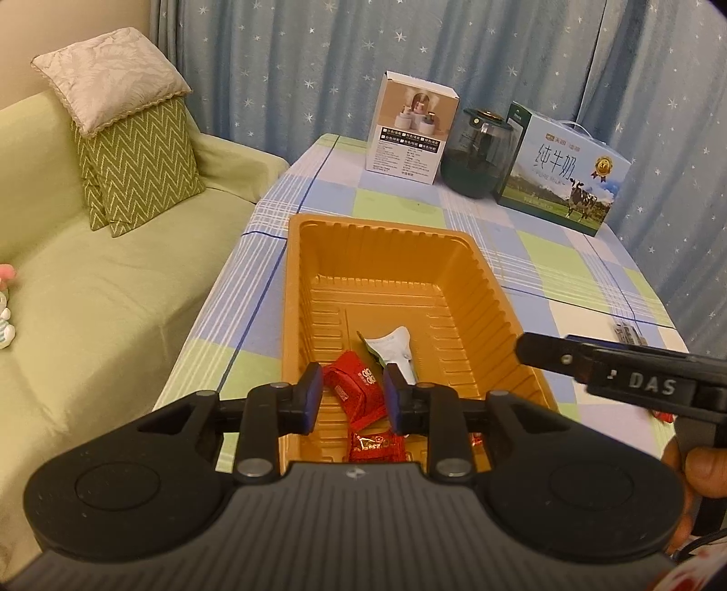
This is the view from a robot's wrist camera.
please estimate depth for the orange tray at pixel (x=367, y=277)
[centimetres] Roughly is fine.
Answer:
39 cm
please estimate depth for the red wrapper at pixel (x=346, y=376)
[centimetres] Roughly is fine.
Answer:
26 cm
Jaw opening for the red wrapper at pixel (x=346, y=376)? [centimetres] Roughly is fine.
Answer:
3 cm
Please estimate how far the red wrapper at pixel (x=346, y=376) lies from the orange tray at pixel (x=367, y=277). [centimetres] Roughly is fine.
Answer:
15 cm
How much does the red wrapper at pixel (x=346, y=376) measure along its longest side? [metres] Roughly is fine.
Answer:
0.06 m
